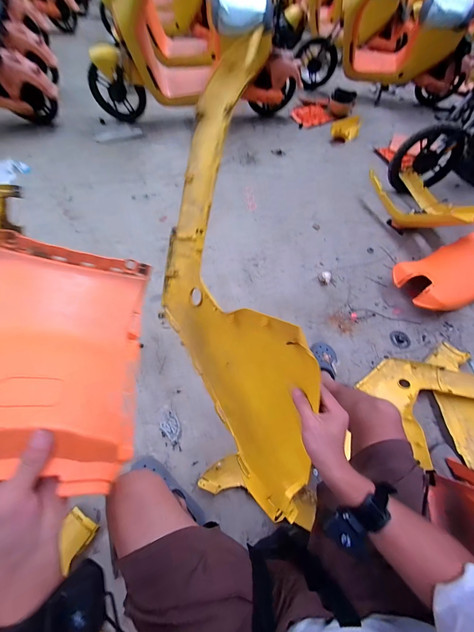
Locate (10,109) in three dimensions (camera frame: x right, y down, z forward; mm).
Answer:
(-1477, -1346, 1724)

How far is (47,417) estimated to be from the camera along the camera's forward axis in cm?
25.3

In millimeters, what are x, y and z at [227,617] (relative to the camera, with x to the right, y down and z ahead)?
(-13, 407, 357)

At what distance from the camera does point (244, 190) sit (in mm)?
1552

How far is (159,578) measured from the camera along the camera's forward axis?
36.3 cm

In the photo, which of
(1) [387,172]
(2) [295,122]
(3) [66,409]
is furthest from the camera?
(2) [295,122]

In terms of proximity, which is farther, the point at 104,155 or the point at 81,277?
the point at 104,155

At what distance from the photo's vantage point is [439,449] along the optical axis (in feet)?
2.851

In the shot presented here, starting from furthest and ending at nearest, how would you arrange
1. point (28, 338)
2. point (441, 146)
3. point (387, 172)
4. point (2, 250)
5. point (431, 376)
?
1. point (387, 172)
2. point (441, 146)
3. point (431, 376)
4. point (2, 250)
5. point (28, 338)

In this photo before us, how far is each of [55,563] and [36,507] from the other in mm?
71

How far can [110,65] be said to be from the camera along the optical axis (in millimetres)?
1707

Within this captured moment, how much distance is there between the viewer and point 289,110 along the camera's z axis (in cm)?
219.2

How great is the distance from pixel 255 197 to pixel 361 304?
2.908ft

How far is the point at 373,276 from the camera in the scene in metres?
1.334

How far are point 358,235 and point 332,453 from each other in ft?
4.641

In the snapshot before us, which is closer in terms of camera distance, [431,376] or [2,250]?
[2,250]

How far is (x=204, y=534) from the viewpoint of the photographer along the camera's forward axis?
446mm

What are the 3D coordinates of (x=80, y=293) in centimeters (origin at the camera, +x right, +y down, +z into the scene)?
(-24.6, -3.6, 41.6)

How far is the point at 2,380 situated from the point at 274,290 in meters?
1.055

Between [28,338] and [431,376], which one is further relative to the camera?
[431,376]

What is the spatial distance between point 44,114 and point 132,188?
95.6 cm

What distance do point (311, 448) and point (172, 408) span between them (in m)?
0.656

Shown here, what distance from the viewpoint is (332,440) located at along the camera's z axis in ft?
1.231
